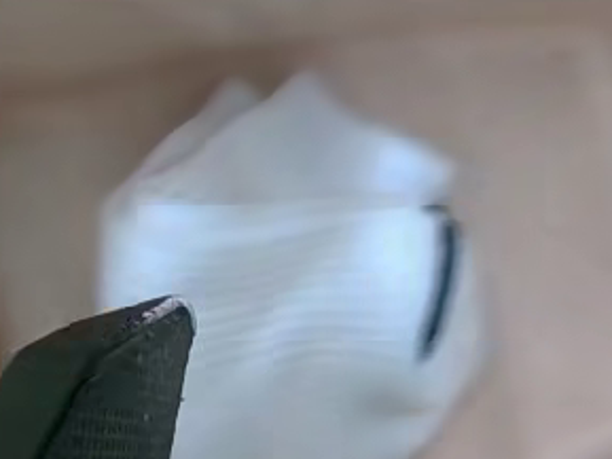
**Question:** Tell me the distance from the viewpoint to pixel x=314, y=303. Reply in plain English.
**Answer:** The distance from the camera to pixel x=314, y=303 is 7.5 in.

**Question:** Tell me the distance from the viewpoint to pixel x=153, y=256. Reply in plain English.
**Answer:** The distance from the camera to pixel x=153, y=256 is 6.7 in.

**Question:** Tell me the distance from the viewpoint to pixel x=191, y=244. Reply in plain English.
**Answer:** The distance from the camera to pixel x=191, y=244 is 6.9 in.

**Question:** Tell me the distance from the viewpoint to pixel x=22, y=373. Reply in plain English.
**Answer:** The distance from the camera to pixel x=22, y=373 is 3.0 in.

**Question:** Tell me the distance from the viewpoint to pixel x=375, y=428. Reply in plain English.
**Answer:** The distance from the camera to pixel x=375, y=428 is 8.3 in.

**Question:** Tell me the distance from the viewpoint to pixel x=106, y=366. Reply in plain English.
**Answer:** The distance from the camera to pixel x=106, y=366 is 3.1 in.

